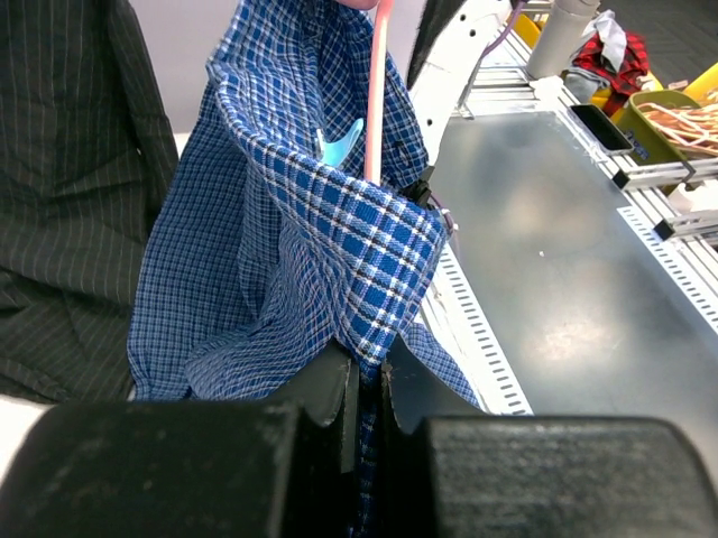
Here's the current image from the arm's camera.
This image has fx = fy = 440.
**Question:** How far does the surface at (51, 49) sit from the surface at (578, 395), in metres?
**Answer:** approx. 0.684 m

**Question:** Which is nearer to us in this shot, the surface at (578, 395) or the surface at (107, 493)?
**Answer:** the surface at (107, 493)

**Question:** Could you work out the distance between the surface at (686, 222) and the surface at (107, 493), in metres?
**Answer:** approx. 0.885 m

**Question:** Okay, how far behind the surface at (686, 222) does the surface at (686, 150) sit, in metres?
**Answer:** approx. 0.522 m

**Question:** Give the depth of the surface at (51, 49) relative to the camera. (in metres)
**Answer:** approx. 0.416 m

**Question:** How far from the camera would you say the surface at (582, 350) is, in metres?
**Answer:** approx. 0.577 m

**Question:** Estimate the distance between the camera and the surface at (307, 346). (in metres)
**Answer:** approx. 0.135 m

